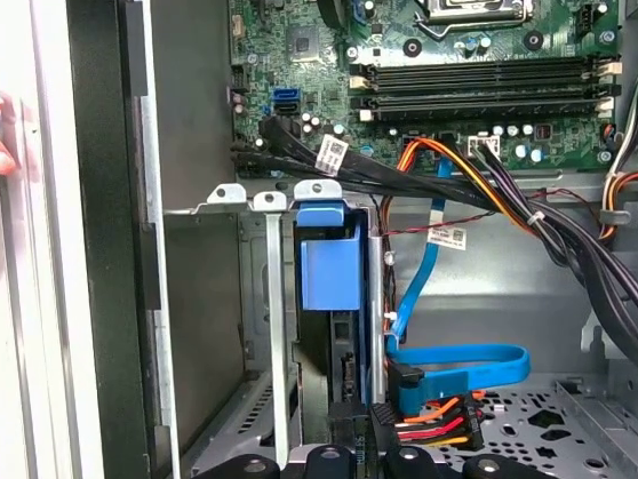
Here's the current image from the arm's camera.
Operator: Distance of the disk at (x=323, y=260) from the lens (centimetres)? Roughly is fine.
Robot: about 17 centimetres
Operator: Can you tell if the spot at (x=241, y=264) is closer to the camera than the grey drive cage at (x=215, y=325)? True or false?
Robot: false
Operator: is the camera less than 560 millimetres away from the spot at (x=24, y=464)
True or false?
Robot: true
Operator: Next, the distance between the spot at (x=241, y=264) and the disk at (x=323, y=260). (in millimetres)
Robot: about 173 millimetres
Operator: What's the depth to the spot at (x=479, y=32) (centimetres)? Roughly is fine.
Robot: about 29 centimetres
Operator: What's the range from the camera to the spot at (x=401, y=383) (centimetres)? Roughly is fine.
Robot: about 17 centimetres
